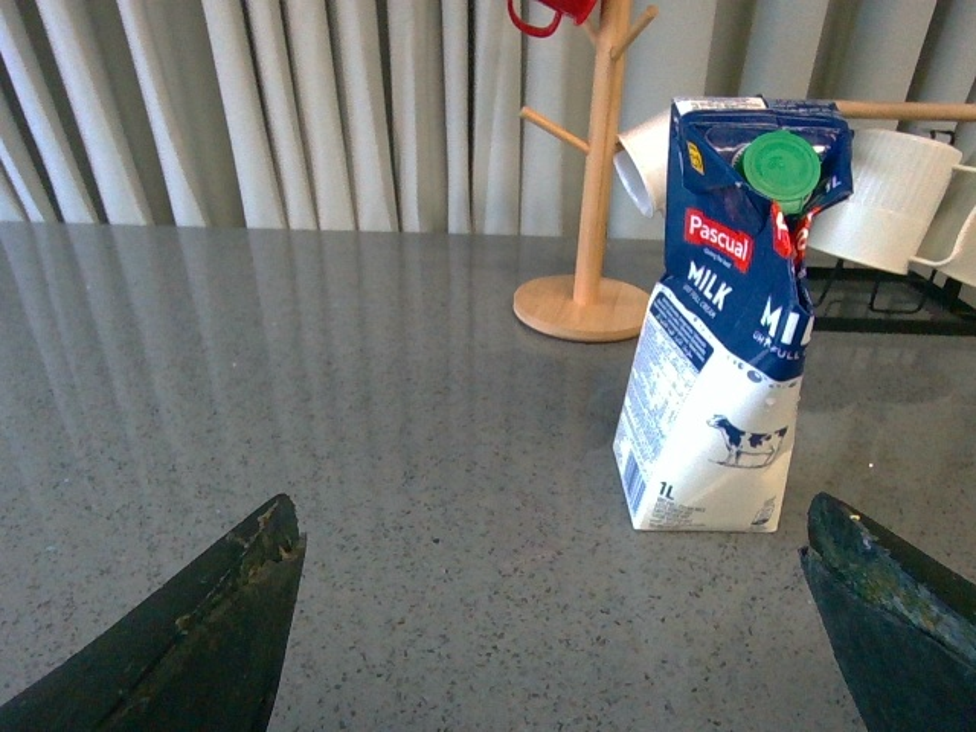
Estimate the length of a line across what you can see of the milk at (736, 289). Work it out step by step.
Real size ≈ 19.7 cm
Endpoints: (694, 530), (769, 103)
Apparent size = √((769 - 694)² + (530 - 103)²) = 434 px
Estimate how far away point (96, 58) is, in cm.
66.1
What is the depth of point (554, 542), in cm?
29.9
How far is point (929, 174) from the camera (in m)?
0.444
